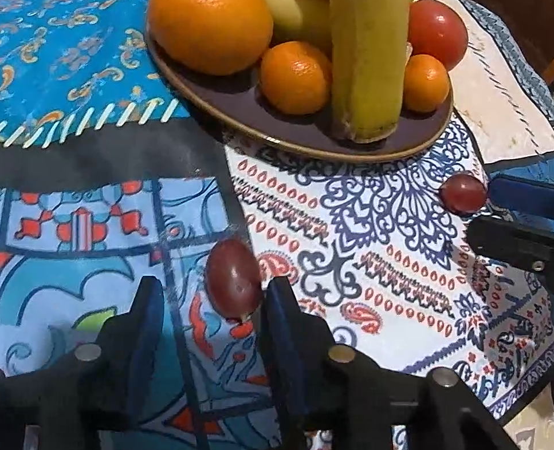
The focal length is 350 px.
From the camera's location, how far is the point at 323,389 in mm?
74

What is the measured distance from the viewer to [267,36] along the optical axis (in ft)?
0.494

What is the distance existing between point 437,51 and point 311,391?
0.194m

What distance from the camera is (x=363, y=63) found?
0.129 metres

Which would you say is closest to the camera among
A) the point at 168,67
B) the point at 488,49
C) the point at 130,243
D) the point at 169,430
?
the point at 169,430

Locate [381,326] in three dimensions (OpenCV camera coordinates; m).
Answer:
(0.043, 0.040, 0.132)

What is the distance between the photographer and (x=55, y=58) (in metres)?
0.148

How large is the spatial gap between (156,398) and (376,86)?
0.145 metres

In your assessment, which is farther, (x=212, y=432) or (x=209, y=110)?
(x=209, y=110)

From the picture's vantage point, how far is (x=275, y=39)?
184 mm

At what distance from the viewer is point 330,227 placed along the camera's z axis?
0.484 ft

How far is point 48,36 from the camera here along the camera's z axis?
150 millimetres

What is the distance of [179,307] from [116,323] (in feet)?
0.109

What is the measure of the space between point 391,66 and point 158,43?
0.105m

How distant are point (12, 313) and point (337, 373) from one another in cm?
10.7

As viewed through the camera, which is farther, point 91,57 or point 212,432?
point 91,57

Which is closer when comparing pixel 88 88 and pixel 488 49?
pixel 88 88

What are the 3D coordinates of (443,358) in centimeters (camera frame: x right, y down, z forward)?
(7.2, 5.7, 13.0)

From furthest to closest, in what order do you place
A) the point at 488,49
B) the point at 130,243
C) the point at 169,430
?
the point at 488,49, the point at 130,243, the point at 169,430

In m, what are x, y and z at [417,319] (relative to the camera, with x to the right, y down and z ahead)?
(0.060, 0.040, 0.137)

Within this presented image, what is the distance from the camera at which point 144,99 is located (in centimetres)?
14.7

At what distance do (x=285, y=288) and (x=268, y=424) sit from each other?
48 millimetres

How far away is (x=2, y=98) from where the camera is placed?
129mm
